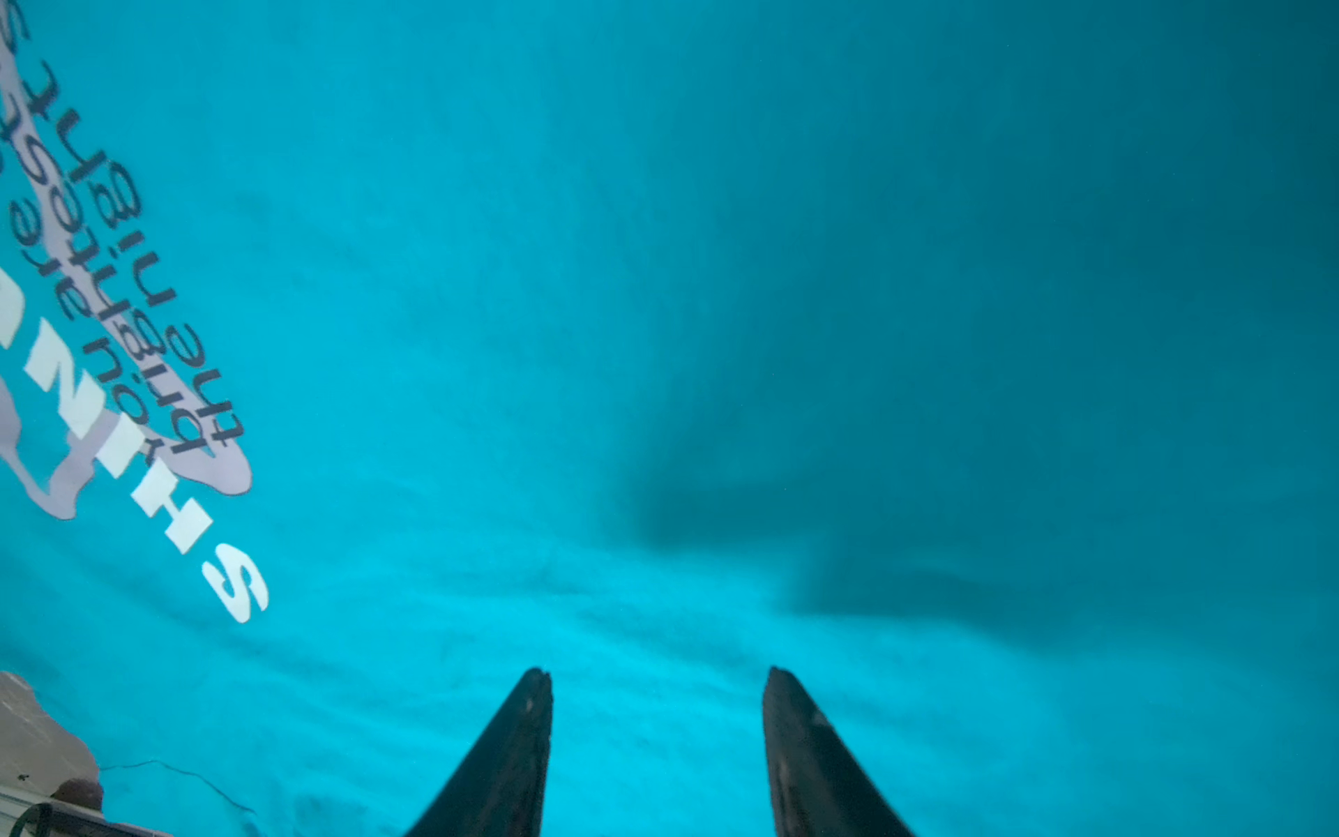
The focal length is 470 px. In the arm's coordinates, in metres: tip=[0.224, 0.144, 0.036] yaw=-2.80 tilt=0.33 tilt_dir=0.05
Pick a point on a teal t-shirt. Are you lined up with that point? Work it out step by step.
Teal t-shirt: pixel (653, 350)
Where the gripper would land: (682, 593)
Error right in the image ≈ -0.007 m
Error up in the image ≈ 0.058 m
Image right, in the arm's axes = (cos(yaw), sin(yaw)) = (cos(-2.80), sin(-2.80)) = (-0.942, -0.335)
Image up, in the arm's axes = (-sin(yaw), cos(yaw)) = (0.335, -0.942)
Move = error right · image right + error up · image up = -0.007 · (-0.942, -0.335) + 0.058 · (0.335, -0.942) = (0.026, -0.052) m
Goal = tip + move = (0.224, 0.144) + (0.026, -0.052) = (0.250, 0.092) m
Length of the move = √(0.026² + (-0.052)²) = 0.058 m
Lined up (within 0.02 m)? 0.058 ≥ 0.02, so no
